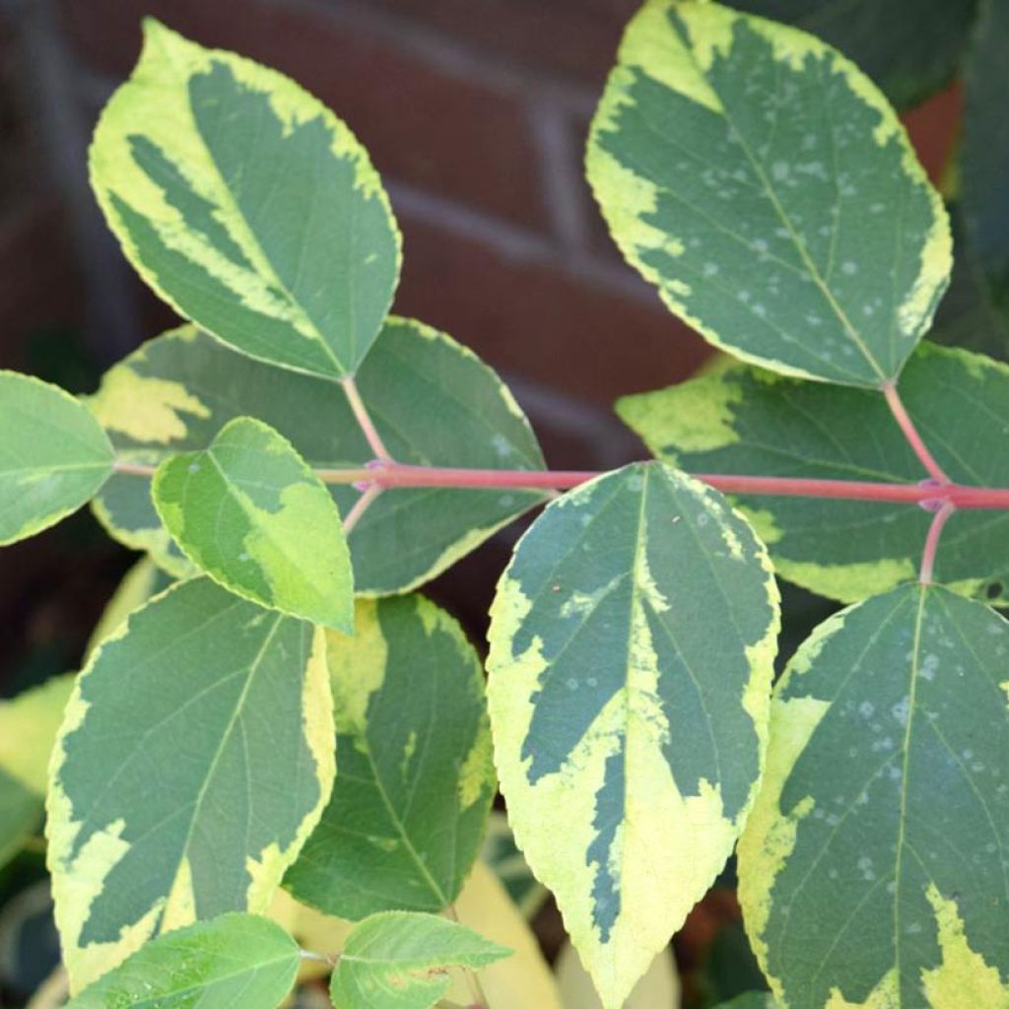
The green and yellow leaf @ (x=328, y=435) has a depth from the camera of four hundred thirty-four millimetres.
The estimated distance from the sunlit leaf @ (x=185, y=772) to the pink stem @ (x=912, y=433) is one hundred forty-nine millimetres.
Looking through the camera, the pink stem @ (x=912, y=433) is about four hundred fifteen millimetres away.
